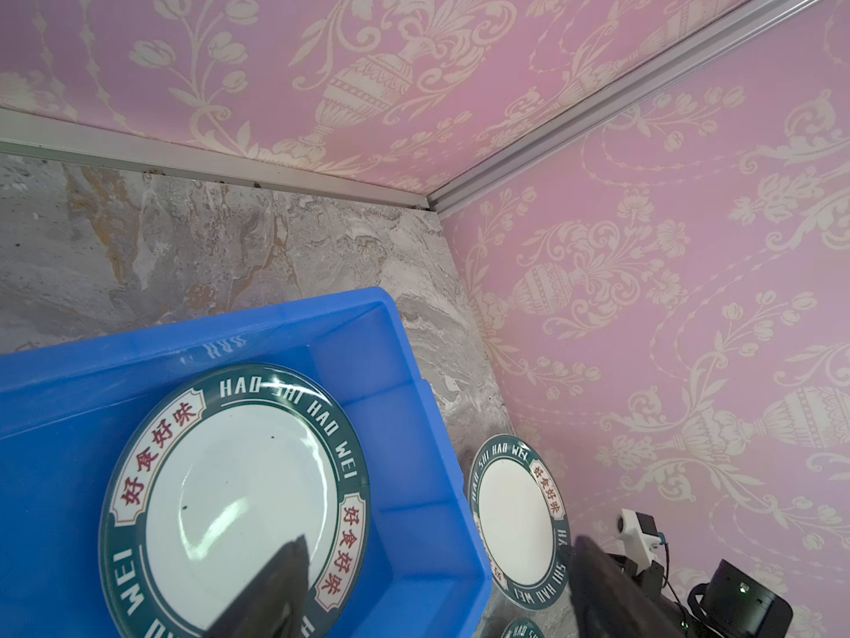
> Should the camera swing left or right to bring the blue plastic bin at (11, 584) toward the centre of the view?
Left.
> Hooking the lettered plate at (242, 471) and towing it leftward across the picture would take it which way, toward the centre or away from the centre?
Away from the centre.
